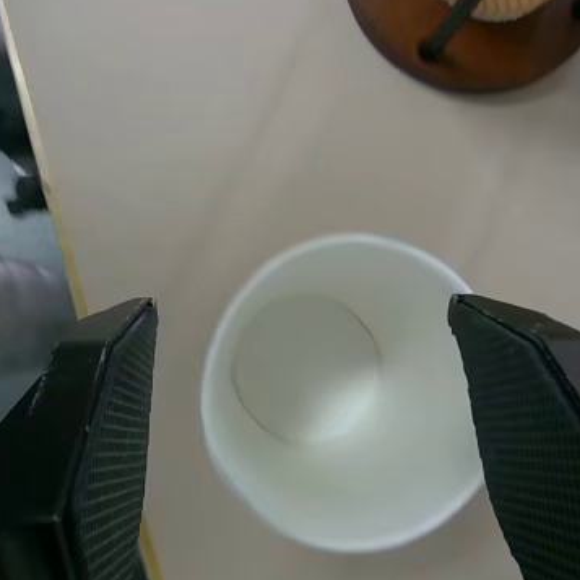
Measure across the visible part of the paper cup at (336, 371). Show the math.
Actual size ≈ 8.1 cm
Edges: (327, 237), (349, 552)
Size in the image = sqrt((349 - 327)^2 + (552 - 237)^2) = 316 px
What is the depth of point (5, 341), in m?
0.445
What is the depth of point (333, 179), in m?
0.255
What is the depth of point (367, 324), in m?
0.245
